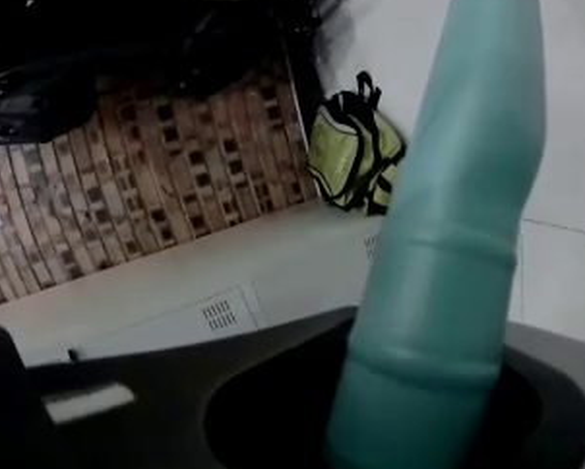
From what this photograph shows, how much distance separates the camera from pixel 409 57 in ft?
1.801

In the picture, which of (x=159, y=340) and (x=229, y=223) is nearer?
(x=159, y=340)

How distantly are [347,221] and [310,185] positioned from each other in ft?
1.168

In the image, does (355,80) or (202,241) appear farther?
(202,241)

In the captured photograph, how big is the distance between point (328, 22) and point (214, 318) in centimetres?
92.3

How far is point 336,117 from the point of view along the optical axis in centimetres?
81.1

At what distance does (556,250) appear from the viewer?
37.5cm

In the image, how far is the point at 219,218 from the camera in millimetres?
1074

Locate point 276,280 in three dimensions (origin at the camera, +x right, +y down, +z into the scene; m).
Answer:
(-0.040, 0.108, 0.738)

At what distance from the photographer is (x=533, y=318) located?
18.41 inches

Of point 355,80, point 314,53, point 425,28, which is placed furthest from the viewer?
point 314,53

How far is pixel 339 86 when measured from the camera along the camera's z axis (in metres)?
0.875

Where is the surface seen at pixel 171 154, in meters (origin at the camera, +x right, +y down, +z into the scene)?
(-0.407, -0.246, 0.974)

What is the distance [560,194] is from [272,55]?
996 millimetres

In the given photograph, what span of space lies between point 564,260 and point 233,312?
704 mm

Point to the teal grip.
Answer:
[456, 183]

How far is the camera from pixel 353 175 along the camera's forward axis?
740 mm

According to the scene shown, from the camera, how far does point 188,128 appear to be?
963 millimetres
